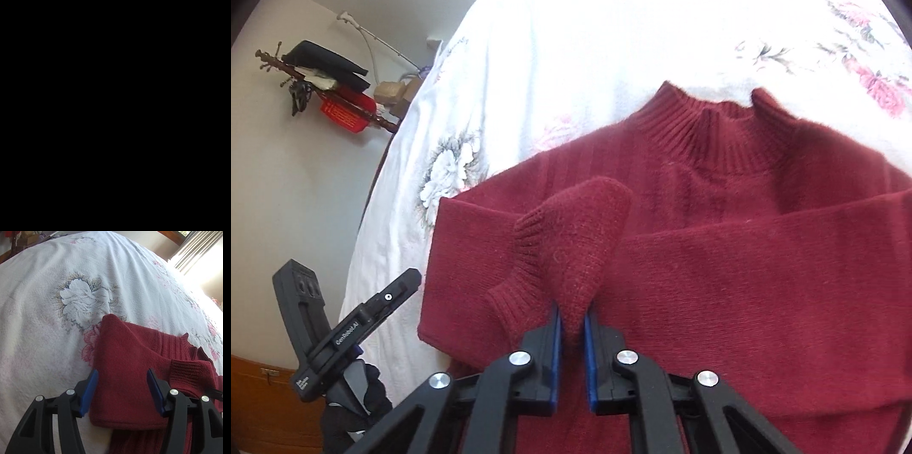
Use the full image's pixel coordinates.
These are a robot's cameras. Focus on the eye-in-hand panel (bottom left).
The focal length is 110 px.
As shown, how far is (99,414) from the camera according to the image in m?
0.116

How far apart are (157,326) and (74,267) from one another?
0.314m

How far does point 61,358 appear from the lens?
0.494 ft

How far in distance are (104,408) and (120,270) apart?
0.447 meters

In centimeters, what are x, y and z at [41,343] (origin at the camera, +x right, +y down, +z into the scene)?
(-10.9, 0.1, 14.6)

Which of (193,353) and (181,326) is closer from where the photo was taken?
(193,353)

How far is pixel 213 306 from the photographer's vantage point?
0.797 m

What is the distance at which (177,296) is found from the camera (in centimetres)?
48.6

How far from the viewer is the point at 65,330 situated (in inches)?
6.91

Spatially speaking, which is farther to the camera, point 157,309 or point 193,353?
point 157,309

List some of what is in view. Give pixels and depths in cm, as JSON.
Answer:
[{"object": "large pale flower", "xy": [84, 297], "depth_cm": 23.4}]

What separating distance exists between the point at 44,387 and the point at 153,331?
0.805 ft

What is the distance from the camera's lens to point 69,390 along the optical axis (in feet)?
0.252

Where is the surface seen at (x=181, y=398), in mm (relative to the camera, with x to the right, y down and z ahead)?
(49, 41, 61)

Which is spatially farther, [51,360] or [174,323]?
[174,323]

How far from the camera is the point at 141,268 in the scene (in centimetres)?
46.7

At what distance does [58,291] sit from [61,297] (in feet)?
0.070

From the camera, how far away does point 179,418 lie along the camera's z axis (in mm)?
45
